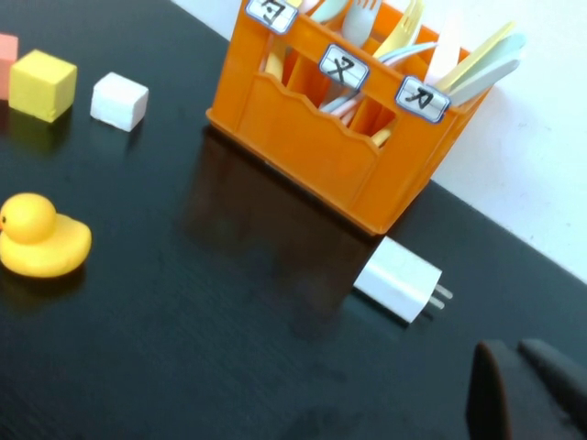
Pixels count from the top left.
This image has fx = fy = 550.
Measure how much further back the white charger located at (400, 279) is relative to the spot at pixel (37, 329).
Close to 4.0in.

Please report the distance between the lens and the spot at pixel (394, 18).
Depth: 20.6in.

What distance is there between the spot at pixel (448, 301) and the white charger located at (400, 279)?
About 2.8in.

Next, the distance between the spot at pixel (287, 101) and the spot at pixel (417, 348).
I'd say 8.7in.

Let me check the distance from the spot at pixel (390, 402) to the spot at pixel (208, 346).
Somewhere around 4.8in.

